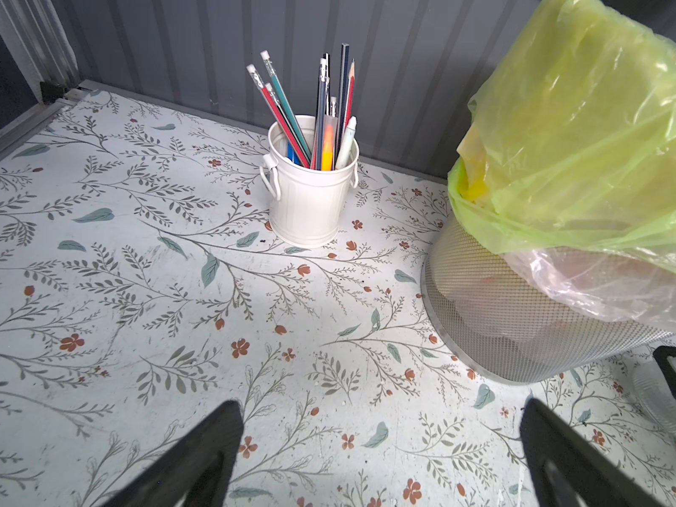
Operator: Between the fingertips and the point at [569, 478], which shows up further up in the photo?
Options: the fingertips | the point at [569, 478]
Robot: the fingertips
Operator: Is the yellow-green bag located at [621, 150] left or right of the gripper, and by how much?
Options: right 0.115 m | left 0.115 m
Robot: right 0.115 m
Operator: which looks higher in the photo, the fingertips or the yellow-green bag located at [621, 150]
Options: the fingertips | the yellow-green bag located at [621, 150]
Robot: the yellow-green bag located at [621, 150]
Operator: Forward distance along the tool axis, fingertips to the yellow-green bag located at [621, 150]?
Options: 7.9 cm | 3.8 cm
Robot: 7.9 cm
